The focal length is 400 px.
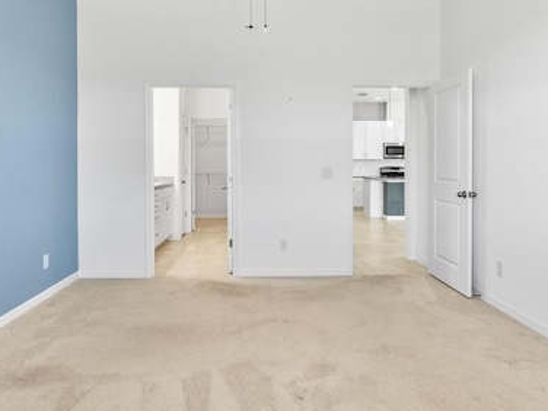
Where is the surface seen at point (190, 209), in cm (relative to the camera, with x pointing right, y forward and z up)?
(-141, 674, -4)

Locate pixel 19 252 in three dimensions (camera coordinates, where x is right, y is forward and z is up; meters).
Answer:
(-1.93, 3.07, -0.35)

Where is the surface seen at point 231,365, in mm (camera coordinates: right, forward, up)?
(-245, 2353, -889)

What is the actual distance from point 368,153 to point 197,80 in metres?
5.77

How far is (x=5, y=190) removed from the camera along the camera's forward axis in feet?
9.33

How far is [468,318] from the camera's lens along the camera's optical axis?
304 centimetres

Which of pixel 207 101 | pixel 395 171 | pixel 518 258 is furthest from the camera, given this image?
pixel 395 171

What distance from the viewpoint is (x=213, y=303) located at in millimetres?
3358

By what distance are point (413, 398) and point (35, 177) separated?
10.1 feet

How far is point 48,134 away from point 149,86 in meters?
1.06

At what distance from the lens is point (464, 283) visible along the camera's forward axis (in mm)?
3499

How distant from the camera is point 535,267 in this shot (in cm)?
278

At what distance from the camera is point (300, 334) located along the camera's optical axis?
9.04 ft

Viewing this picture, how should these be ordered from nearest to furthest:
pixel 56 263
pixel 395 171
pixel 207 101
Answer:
pixel 56 263 → pixel 207 101 → pixel 395 171

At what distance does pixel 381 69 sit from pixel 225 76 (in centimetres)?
159

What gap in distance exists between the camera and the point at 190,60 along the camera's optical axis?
3.92 meters

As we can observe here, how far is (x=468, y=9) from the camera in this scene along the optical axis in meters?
3.43

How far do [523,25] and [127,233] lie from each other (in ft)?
12.5

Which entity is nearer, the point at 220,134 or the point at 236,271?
the point at 236,271

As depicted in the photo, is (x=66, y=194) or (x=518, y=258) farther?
(x=66, y=194)

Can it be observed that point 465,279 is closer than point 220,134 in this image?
Yes

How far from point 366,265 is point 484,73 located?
2293 millimetres

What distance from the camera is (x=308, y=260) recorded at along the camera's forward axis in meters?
4.15
